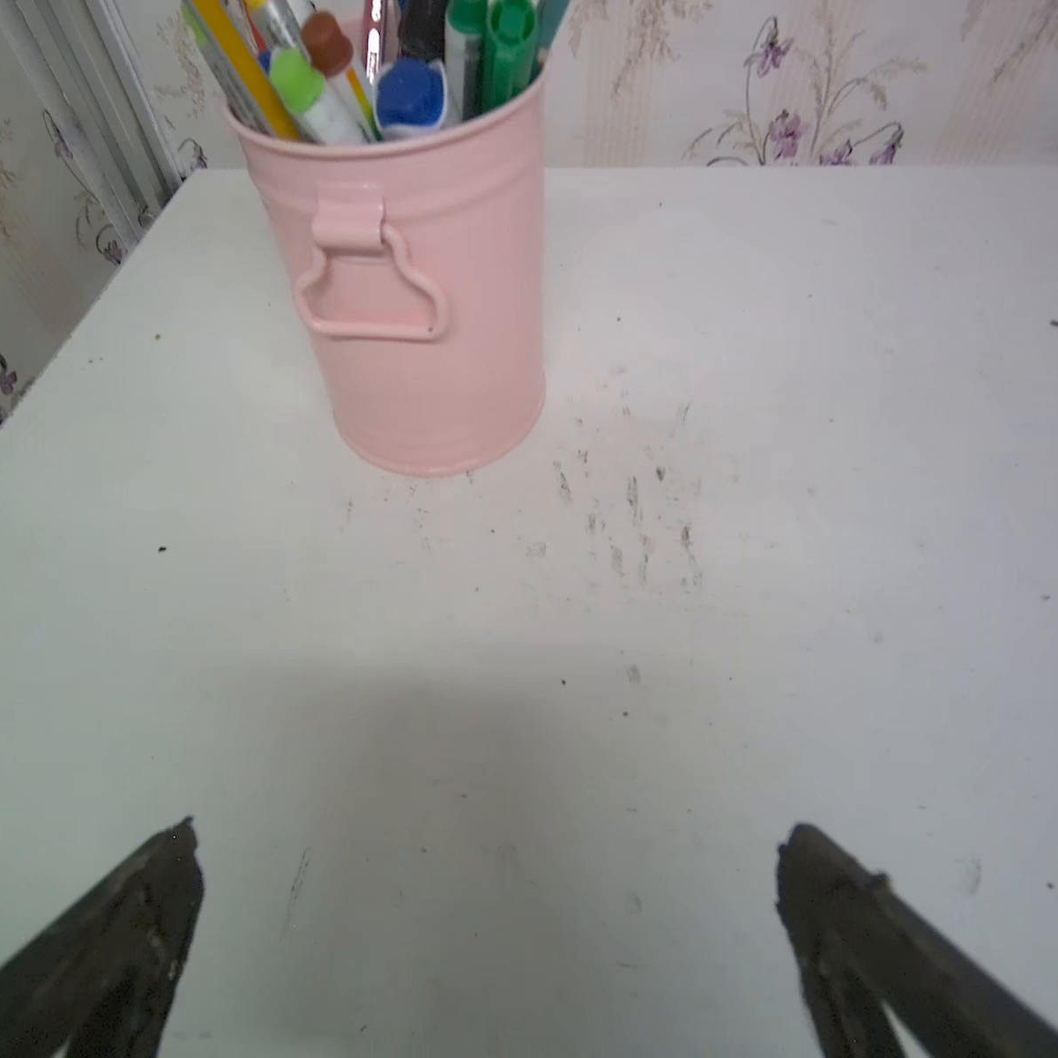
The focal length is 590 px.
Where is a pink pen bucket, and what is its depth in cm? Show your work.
Location: (476, 319)
Edge pixels: (391, 140), (427, 476)
Size in pixels = sqrt((427 - 391)**2 + (476 - 140)**2) = 338 px
Real size ~ 11.3 cm
Distance from the camera = focal length * real size / size in pixels = 590 * 11.3 / 338 = 19.7 cm
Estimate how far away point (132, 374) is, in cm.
28.5
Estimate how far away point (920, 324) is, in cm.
26.6
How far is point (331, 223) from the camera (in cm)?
15.5
